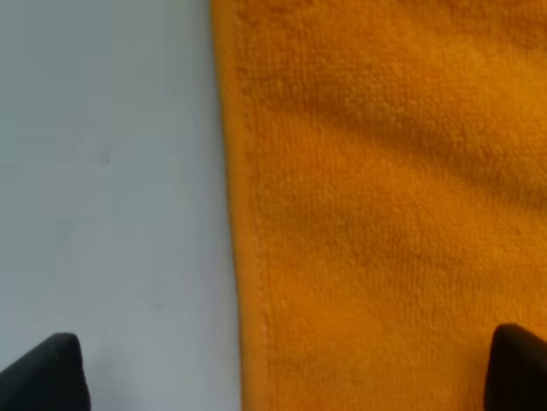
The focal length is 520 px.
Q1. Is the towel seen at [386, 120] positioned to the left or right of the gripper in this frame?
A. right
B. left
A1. A

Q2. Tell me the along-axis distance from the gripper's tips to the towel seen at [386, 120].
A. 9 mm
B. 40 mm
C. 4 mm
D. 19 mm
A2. D

